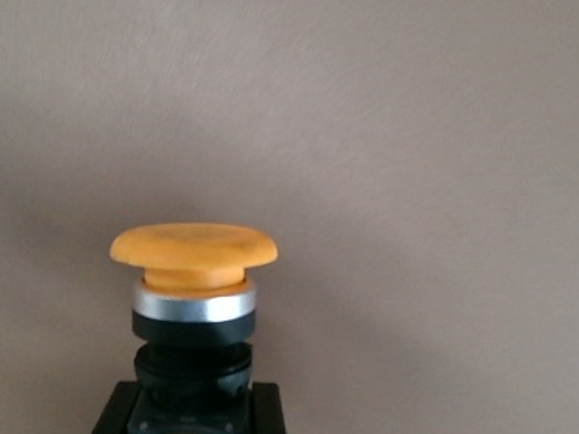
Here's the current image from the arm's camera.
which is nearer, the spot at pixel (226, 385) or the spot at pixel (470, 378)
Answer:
the spot at pixel (226, 385)
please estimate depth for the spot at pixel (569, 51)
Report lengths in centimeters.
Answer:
23.1 centimeters
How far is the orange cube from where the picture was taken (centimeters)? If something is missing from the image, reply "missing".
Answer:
missing
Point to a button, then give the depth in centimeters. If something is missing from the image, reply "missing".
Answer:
(191, 279), 13.6 centimeters
